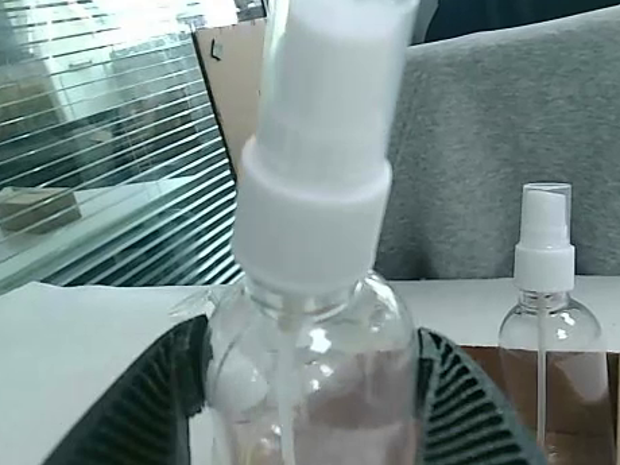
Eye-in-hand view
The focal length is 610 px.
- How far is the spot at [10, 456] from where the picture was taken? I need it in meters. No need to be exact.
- ~0.44 m
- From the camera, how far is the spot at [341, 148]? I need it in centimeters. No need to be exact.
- ~9 cm
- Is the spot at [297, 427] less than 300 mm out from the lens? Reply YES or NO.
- YES
